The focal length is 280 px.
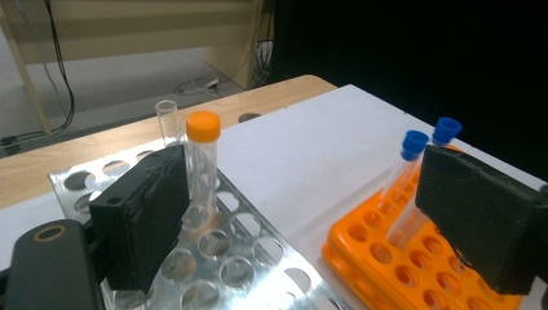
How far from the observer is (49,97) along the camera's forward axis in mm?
1298

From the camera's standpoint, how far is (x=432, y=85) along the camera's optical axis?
1035 millimetres

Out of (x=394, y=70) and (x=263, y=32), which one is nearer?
(x=394, y=70)

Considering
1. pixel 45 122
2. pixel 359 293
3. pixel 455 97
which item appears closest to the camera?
pixel 359 293

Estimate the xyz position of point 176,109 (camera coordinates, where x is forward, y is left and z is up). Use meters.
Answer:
(0.203, 0.070, 0.033)

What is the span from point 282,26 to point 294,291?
4.537 feet

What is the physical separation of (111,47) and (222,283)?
4.824 feet

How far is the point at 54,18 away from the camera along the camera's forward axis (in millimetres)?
1101

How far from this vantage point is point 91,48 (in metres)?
1.239

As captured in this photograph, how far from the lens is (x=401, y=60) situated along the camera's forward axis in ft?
3.598

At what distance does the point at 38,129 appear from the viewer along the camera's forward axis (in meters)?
1.351

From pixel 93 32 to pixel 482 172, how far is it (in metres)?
1.514

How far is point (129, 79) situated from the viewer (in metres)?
1.861

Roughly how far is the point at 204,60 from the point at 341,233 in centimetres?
224.2

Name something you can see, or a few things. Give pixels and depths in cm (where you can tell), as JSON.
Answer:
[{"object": "clear uncapped tube", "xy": [167, 115]}, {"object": "orange-capped tube", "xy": [202, 160], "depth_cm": 17.7}, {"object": "metal rack", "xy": [226, 265], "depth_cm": 15.8}]

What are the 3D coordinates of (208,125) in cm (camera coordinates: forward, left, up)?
(16.7, 3.9, 1.7)

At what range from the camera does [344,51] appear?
127.9 centimetres

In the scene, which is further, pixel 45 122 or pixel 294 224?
pixel 45 122
